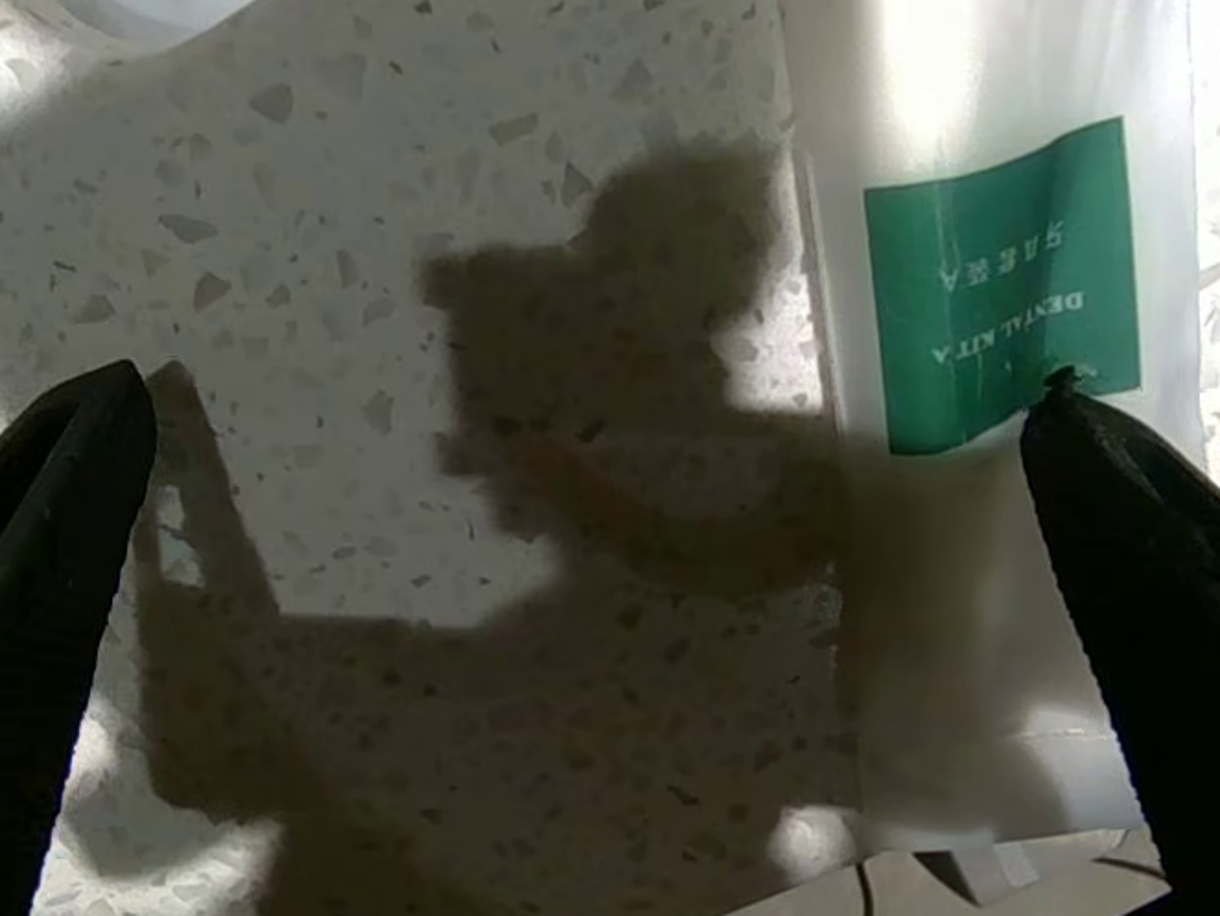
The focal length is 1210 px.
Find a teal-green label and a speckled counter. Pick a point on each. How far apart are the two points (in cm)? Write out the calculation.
Teal-green label: at (999, 284), depth ≈ 12.1 cm
Speckled counter: at (345, 260), depth ≈ 13.0 cm
Difference across the image ≈ 6.7 cm
Depth difference = 13.0 - 12.1 = 0.9 cm
Straight-line distance = sqrt(difference across the image^2 + depth difference^2) = sqrt(6.7^2 + 0.9^2) = 6.8 cm
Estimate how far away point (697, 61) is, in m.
0.121
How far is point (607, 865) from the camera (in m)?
0.161
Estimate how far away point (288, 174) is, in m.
0.127
